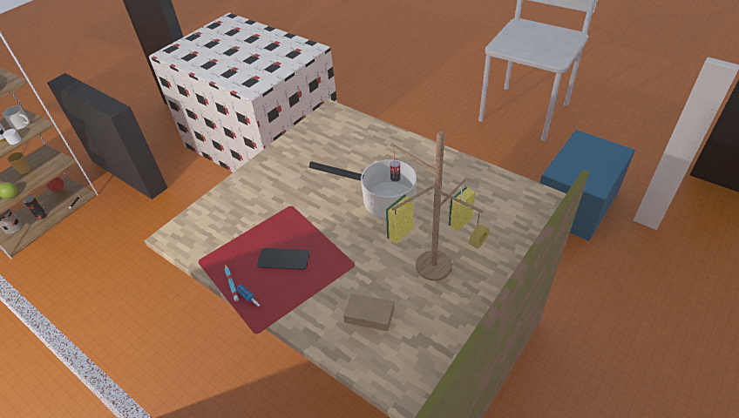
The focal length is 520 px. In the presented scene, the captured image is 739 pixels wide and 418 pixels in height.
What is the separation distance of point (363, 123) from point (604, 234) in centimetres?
129.5

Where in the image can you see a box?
(369, 312)

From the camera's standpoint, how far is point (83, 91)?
2.566 m

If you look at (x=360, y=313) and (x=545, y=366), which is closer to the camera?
(x=360, y=313)

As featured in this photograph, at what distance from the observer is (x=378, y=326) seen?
133.2cm

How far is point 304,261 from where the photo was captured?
149.9cm

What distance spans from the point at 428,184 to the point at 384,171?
14.9cm

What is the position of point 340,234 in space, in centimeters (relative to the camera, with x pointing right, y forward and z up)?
(-8.8, 157.5, -7.7)

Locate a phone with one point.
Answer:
(283, 259)

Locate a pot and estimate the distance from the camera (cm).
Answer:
(378, 184), 171.3 cm

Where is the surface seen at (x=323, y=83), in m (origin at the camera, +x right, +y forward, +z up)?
(-0.235, 2.685, 0.647)

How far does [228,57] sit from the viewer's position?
2.589m

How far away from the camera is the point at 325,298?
4.653ft

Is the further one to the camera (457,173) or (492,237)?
(457,173)

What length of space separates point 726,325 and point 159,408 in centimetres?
223.7

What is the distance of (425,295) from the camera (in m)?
1.406

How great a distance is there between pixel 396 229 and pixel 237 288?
516 mm

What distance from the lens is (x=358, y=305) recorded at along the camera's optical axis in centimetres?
135.6

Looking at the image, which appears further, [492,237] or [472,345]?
[492,237]

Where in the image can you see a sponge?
(461,211)

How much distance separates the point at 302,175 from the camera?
1769 millimetres
